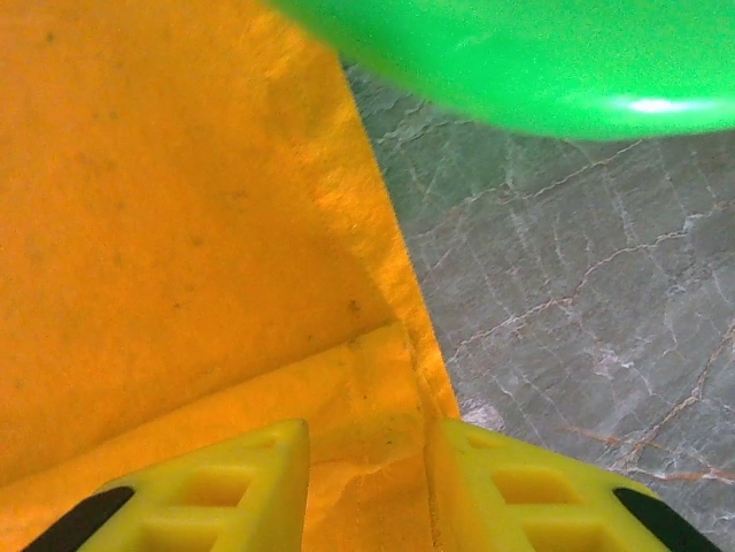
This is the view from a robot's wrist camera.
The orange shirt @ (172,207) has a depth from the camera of 12.8 centimeters.
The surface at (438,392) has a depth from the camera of 13.7 centimeters.
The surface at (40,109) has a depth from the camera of 12.3 centimeters.
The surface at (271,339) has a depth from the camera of 13.3 centimeters.
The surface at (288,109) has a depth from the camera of 12.8 centimeters.
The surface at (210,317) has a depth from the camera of 13.1 centimeters.
